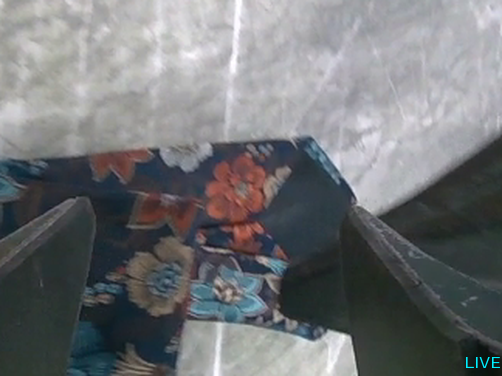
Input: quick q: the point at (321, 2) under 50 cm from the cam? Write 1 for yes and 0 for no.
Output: 1
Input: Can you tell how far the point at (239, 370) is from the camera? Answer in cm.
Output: approximately 29.4 cm
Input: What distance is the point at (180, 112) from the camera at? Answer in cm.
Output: approximately 27.1 cm
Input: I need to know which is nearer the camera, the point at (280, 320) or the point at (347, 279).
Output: the point at (347, 279)
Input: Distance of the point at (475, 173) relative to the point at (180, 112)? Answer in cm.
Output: approximately 14.8 cm
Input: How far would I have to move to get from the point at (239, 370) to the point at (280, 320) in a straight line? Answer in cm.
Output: approximately 3.3 cm
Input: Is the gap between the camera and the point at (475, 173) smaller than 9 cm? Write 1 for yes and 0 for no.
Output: 0
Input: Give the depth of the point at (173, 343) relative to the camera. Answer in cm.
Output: approximately 18.4 cm
